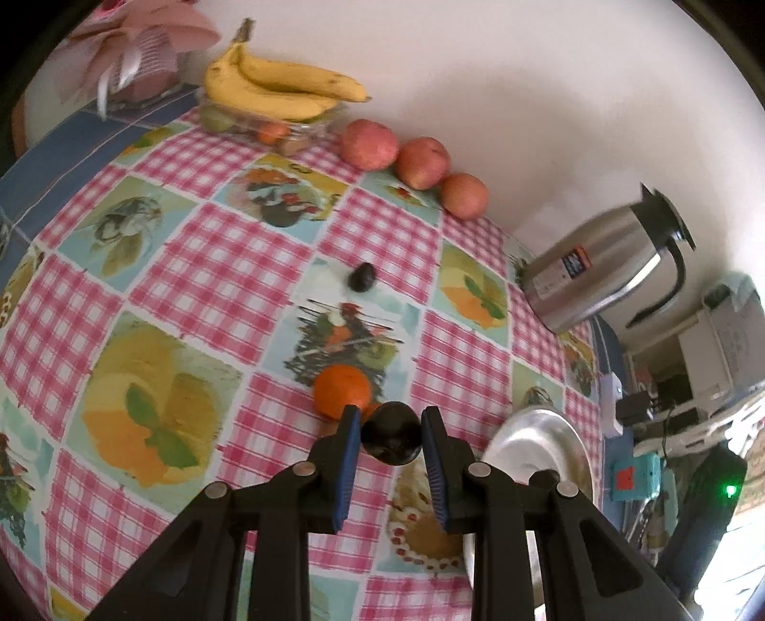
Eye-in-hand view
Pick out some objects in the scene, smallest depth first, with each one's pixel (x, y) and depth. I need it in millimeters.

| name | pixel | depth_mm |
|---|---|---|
| orange fruit | [337, 386] | 187 |
| orange fruit | [268, 133] | 267 |
| clear plastic fruit container | [287, 138] | 273 |
| silver metal bowl | [532, 439] | 288 |
| red apple | [366, 144] | 307 |
| red apple | [421, 163] | 343 |
| red apple | [464, 196] | 363 |

